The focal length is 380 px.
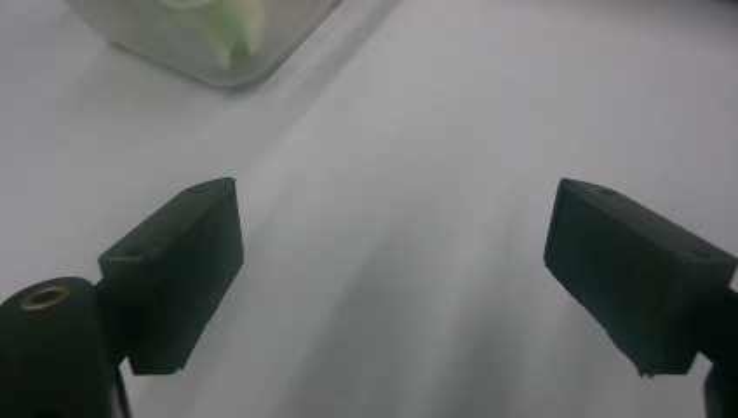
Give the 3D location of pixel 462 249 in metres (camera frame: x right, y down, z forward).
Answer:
(0.033, 0.014, 0.134)

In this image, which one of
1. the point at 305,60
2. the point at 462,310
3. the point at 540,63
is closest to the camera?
the point at 462,310

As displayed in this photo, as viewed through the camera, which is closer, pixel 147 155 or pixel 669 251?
pixel 669 251

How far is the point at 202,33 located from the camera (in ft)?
0.534

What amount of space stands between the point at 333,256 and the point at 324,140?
0.185 feet

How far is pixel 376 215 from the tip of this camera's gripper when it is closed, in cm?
3.5

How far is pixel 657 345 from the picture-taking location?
0.213ft

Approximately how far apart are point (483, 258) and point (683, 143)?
93 mm

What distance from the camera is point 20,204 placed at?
173mm

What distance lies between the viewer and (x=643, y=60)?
0.167 meters

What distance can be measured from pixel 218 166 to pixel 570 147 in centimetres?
14.9

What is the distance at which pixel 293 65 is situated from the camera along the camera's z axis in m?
0.195

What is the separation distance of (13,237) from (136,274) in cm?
15.2

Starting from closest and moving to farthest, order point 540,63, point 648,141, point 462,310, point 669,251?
point 669,251
point 462,310
point 648,141
point 540,63

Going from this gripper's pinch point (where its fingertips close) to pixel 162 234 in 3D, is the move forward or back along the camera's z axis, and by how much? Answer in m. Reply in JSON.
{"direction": "back", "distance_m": 0.039}

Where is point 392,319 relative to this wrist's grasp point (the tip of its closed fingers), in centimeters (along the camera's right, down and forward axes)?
(-0.2, 3.5, 1.4)

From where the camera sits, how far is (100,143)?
0.187 meters

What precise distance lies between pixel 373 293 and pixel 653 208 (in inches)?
4.08

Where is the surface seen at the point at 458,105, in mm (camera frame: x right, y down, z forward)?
(40, -46, 168)

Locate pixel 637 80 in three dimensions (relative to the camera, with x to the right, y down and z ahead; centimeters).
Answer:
(11.6, -5.6, 16.2)

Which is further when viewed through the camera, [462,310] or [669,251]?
[462,310]

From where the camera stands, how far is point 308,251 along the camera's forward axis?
0.466 ft

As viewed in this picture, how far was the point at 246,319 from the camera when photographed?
132 mm

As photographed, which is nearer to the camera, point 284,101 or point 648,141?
point 648,141

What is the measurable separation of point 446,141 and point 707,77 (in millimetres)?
114

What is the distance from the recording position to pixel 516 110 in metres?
0.162

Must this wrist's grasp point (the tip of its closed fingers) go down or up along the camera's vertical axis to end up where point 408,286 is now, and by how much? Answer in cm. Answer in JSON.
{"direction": "down", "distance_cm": 2.5}
